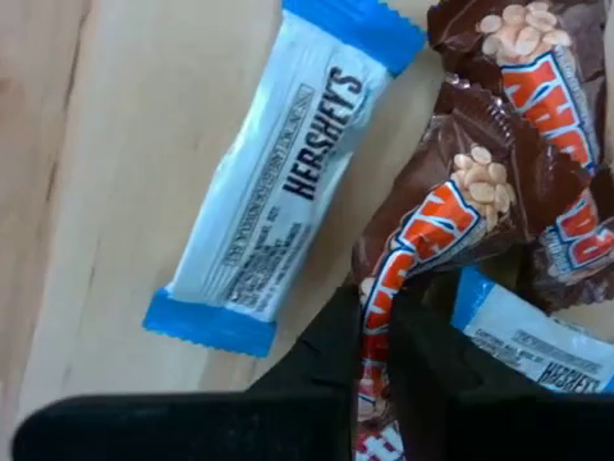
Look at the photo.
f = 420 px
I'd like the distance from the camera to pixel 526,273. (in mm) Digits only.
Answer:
119
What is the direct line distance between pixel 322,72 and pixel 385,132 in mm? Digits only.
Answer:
26
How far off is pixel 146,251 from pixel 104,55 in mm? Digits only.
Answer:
47
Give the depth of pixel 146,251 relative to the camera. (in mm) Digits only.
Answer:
110
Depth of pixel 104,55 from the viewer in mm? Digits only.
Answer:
96
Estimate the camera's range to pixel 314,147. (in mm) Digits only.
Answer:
100
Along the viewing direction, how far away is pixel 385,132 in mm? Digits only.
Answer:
111
